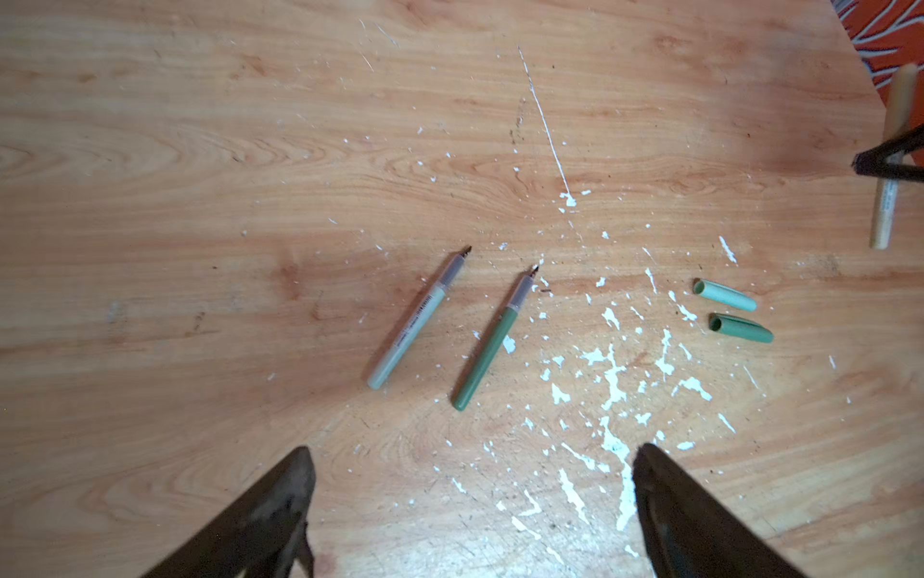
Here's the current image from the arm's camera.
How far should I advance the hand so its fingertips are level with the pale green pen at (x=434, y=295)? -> 15.0 centimetres.
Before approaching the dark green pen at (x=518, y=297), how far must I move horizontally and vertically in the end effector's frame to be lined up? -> Right: 4.1 centimetres, down: 4.2 centimetres.
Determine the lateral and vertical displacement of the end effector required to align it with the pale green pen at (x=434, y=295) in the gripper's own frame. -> Left: 2.3 centimetres, down: 3.2 centimetres.
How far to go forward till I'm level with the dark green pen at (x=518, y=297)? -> 16.3 centimetres.
